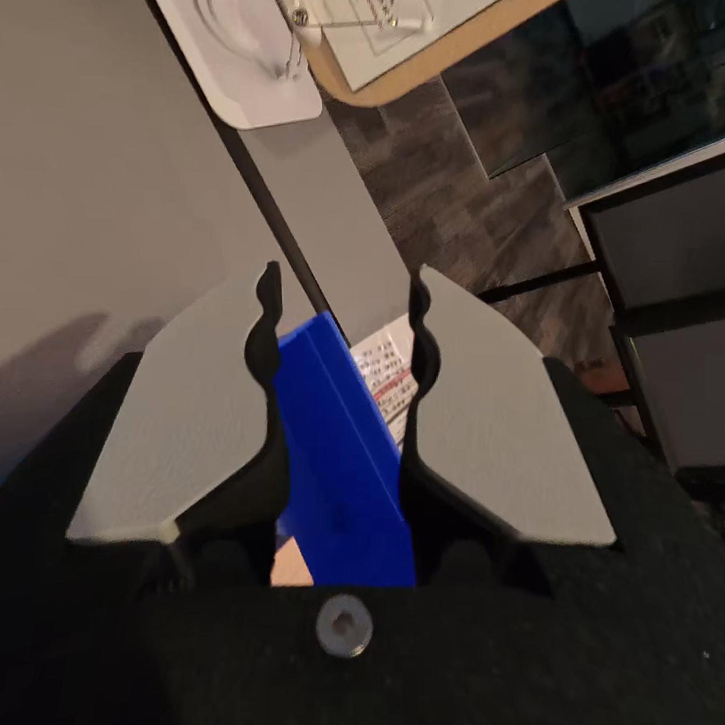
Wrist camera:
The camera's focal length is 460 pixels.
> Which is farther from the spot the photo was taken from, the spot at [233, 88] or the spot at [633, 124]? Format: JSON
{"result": "spot at [633, 124]"}
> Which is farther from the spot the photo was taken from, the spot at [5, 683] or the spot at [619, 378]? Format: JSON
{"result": "spot at [619, 378]"}
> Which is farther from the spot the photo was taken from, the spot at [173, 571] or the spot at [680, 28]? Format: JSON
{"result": "spot at [680, 28]"}
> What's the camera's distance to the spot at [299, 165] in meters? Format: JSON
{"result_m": 0.474}
